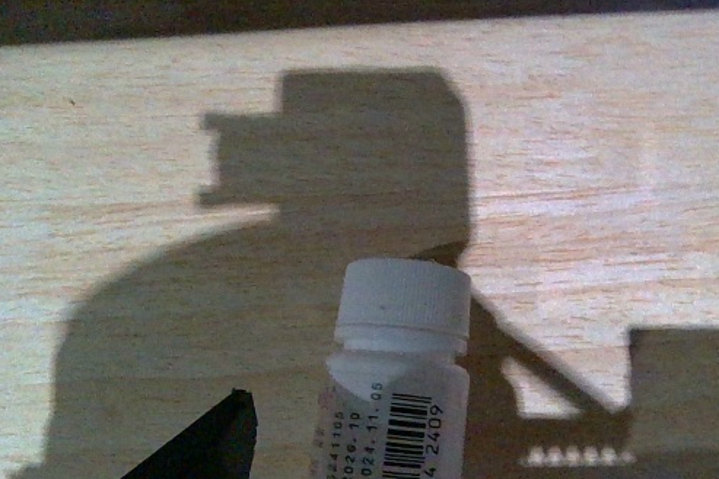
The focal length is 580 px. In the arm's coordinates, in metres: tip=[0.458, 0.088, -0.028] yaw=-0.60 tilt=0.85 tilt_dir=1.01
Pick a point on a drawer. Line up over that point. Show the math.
Drawer: at (675, 187)
Where the gripper would land: (482, 426)
Gap right in the picture ≈ 0.046 m
Gap up in the picture ≈ 0.055 m
Picture right, in the arm's axes = (cos(yaw), sin(yaw)) = (cos(-0.60), sin(-0.60)) = (0.825, -0.565)
Picture up, in the arm's axes = (-sin(yaw), cos(yaw)) = (0.565, 0.825)
Move = gap right * picture right + gap up * picture up = 0.046 * (0.825, -0.565) + 0.055 * (0.565, 0.825) = (0.069, 0.019) m
Target = tip + move = (0.458, 0.088) + (0.069, 0.019) = (0.527, 0.107) m
Length of the move = sqrt(0.069^2 + 0.019^2) = 0.072 m
Already lined up (within 0.02 m)? 0.072 >= 0.02, so no
